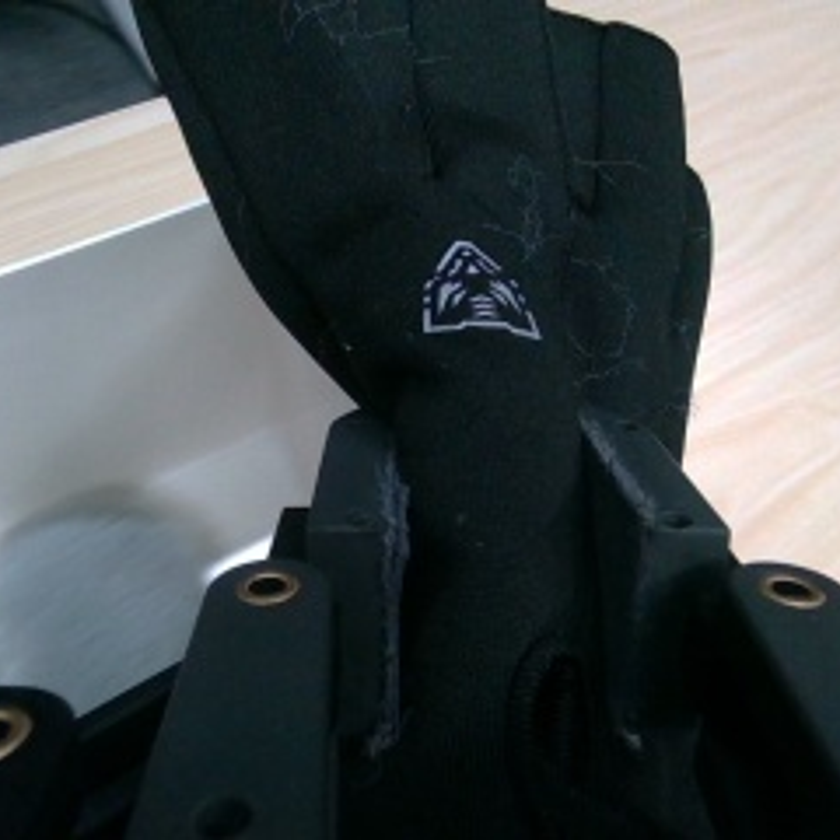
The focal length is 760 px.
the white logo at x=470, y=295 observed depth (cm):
9.5
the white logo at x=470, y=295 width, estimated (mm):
12
